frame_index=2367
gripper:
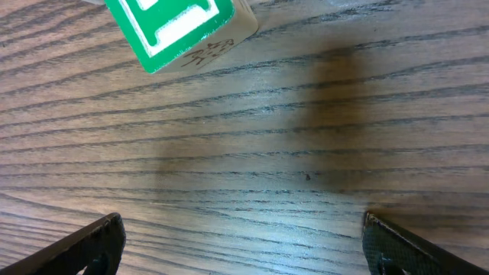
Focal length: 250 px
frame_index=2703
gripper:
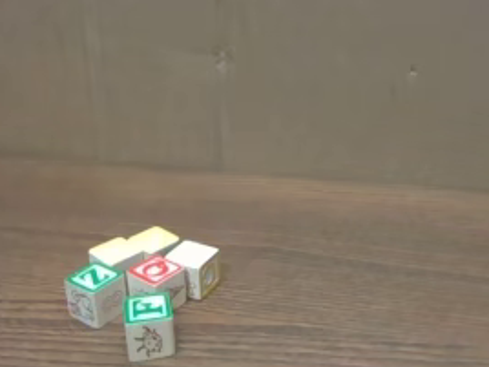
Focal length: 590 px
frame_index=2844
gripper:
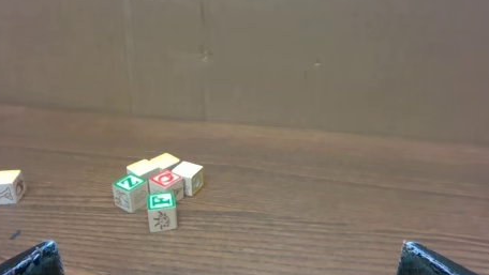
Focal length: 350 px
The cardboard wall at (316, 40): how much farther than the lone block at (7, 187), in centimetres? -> The difference in camera distance, the cardboard wall at (316, 40) minus the lone block at (7, 187), is 16.5 centimetres.
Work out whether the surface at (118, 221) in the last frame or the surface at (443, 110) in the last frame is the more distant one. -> Between the surface at (118, 221) in the last frame and the surface at (443, 110) in the last frame, the object deeper in the scene is the surface at (443, 110) in the last frame.
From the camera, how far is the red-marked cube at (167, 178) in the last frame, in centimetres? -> The depth of the red-marked cube at (167, 178) in the last frame is 41.9 centimetres.
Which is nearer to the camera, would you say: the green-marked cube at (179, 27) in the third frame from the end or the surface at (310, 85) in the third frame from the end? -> Between the green-marked cube at (179, 27) in the third frame from the end and the surface at (310, 85) in the third frame from the end, the one that comes first in depth is the green-marked cube at (179, 27) in the third frame from the end.
